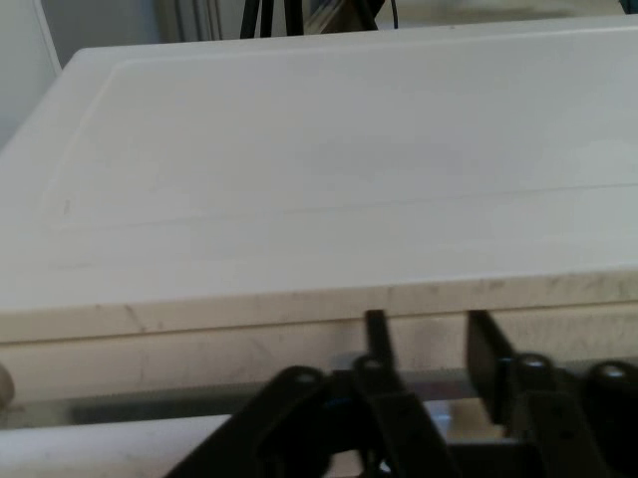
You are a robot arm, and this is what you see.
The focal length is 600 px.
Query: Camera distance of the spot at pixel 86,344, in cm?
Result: 22.9 cm.
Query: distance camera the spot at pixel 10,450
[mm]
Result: 199 mm.
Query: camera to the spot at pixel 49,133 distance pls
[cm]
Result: 33.9 cm.
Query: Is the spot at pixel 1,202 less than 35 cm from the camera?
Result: Yes.
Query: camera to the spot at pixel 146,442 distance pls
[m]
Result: 0.200 m.
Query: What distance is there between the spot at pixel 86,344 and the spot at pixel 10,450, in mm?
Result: 44 mm.
